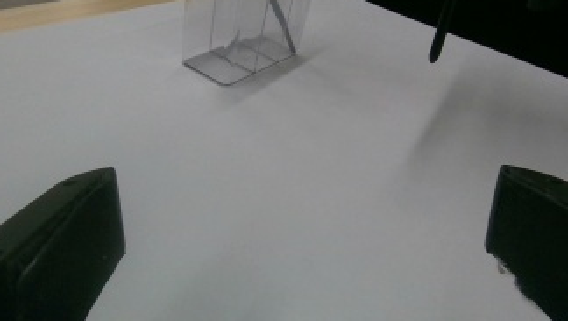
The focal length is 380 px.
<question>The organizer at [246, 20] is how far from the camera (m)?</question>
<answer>about 0.314 m</answer>
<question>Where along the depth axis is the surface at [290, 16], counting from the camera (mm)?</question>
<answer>about 372 mm</answer>
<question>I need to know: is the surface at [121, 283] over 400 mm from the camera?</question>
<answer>no</answer>
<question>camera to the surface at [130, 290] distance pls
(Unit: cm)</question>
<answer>about 18.4 cm</answer>
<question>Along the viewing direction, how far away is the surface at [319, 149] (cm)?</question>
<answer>about 30.5 cm</answer>
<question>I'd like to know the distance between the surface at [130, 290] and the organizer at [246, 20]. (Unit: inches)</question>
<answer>about 8.9 in</answer>
